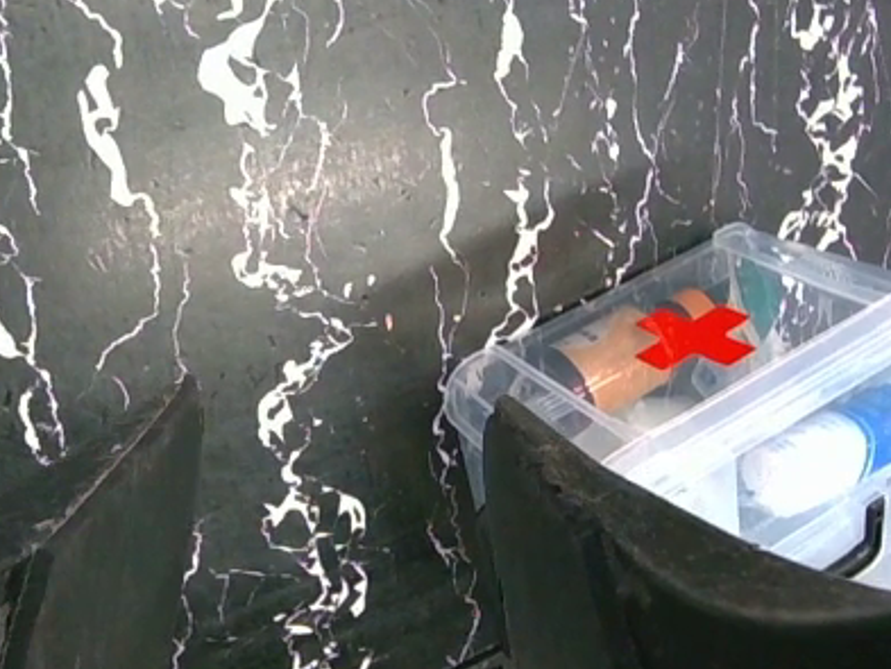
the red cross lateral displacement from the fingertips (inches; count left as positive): -6
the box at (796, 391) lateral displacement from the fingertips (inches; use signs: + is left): -7
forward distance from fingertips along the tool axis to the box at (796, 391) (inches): 5
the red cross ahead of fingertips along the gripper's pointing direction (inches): 7
